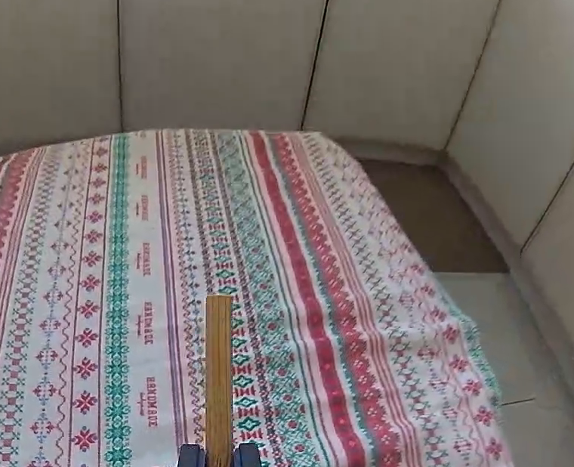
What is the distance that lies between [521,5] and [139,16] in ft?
2.60

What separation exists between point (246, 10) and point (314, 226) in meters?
0.59

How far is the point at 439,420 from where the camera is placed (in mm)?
328

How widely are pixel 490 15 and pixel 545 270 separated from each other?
587 millimetres

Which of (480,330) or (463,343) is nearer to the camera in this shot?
(463,343)

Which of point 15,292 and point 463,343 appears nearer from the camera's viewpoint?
point 15,292

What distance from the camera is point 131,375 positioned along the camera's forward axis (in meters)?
0.32

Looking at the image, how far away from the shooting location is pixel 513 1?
0.87 m

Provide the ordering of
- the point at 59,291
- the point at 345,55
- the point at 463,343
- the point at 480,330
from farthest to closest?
1. the point at 345,55
2. the point at 480,330
3. the point at 463,343
4. the point at 59,291

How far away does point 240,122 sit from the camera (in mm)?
1027

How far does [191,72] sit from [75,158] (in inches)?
19.27

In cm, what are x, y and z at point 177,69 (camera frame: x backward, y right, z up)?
(-90.5, -21.1, 34.6)

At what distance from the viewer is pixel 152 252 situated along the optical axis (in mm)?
408

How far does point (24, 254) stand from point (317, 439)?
0.994ft

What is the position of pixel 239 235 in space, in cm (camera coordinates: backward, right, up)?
(-44.3, -4.5, -0.2)

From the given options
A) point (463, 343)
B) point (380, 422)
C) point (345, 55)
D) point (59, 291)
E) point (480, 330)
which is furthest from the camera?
point (345, 55)

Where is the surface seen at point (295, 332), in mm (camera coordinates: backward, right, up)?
(-372, 7, -80)

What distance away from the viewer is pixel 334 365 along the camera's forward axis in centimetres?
35.5

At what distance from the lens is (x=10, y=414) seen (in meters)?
0.27

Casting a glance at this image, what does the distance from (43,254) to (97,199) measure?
0.09m

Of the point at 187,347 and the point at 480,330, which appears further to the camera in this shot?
the point at 480,330

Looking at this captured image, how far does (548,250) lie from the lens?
0.85 m

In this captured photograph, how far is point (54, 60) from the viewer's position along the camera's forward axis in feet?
2.67
